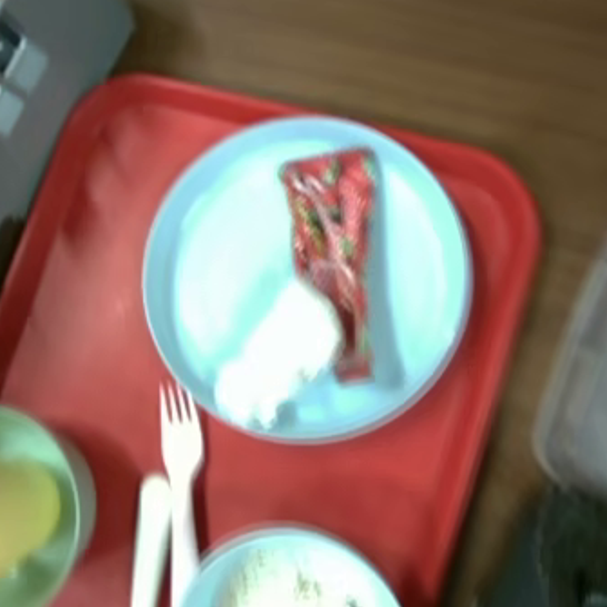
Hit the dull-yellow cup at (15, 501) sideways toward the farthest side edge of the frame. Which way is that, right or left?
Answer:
Right.
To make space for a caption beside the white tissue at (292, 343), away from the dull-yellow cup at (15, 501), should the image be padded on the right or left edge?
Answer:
Right.
